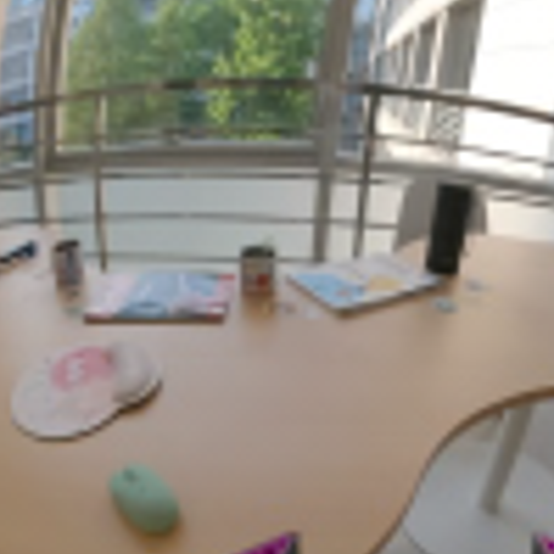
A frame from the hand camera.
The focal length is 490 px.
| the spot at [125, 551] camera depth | 42.4 cm |
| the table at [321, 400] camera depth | 65.1 cm |
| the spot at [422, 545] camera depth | 118.2 cm |
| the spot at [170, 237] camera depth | 248.1 cm |
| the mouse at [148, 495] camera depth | 45.7 cm |
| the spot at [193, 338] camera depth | 80.9 cm |
